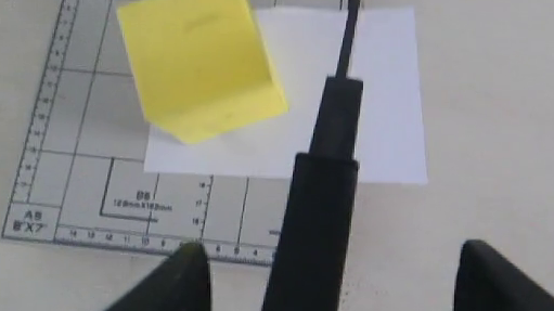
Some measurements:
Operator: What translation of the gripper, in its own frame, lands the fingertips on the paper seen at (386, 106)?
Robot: 1.4 inches to the right, 1.1 inches down, 8.7 inches forward
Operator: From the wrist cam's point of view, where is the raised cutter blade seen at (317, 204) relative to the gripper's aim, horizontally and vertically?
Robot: 0.2 inches to the left, 0.3 inches up
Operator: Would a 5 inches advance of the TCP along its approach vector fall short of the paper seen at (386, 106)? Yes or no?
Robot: yes
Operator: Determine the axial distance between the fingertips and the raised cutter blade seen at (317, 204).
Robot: 0.9 inches
